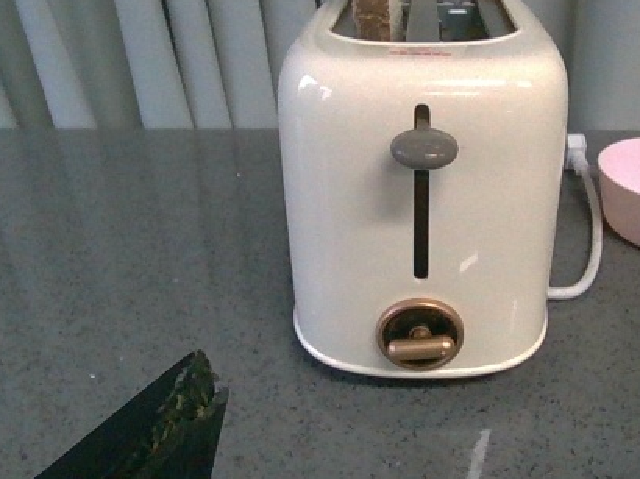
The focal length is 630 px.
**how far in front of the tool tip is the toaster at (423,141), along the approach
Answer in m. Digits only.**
0.127

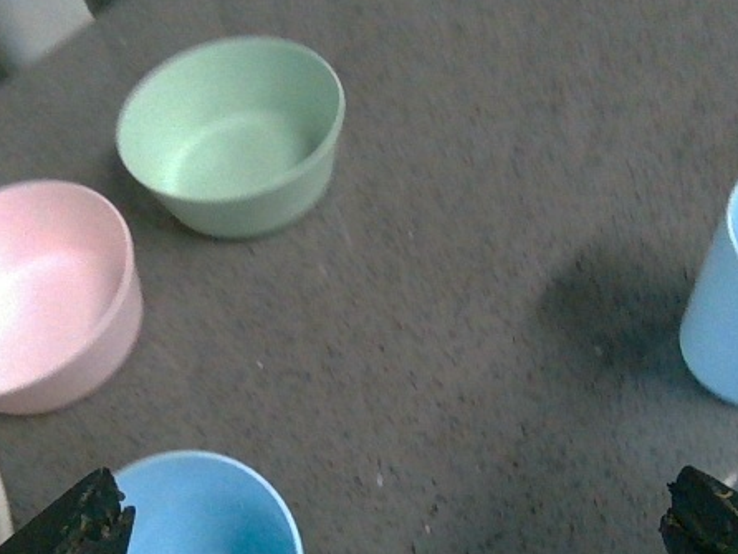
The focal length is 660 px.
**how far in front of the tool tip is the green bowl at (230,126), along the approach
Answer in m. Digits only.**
0.330

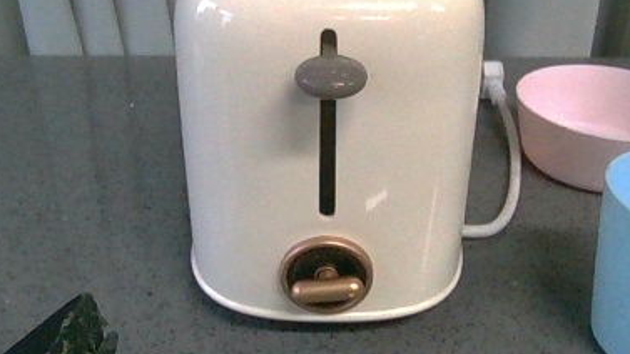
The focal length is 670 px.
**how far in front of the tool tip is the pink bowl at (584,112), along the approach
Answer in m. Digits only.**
0.364

